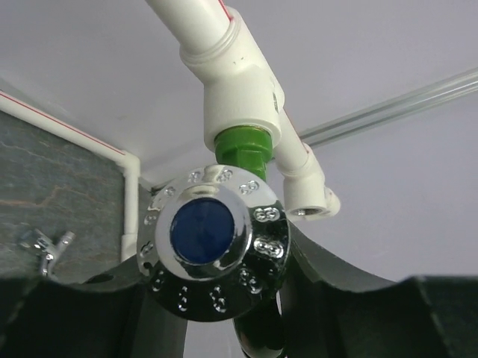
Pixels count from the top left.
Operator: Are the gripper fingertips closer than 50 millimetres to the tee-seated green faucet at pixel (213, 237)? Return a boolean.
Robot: false
